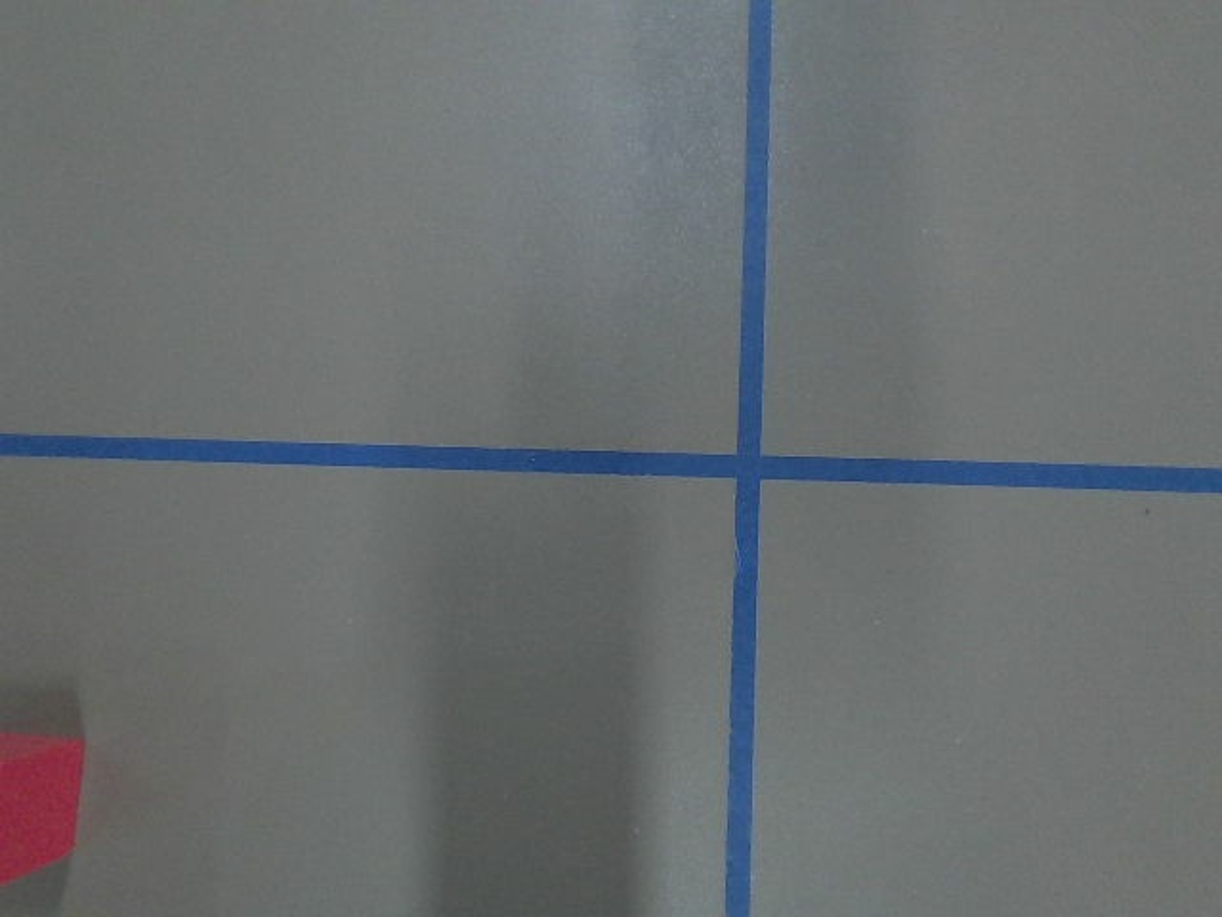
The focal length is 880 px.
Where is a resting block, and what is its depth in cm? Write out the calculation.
Location: (41, 765)
Edges: (42, 738), (42, 866)
Span in the image = 866 - 738 = 128 px
True span ≈ 5.2 cm
Distance from the camera = focal length · true span / span in the image = 880 · 5.2 / 128 = 35.8 cm
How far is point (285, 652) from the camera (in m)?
0.39
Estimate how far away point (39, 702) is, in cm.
39.4
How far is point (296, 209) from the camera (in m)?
0.41
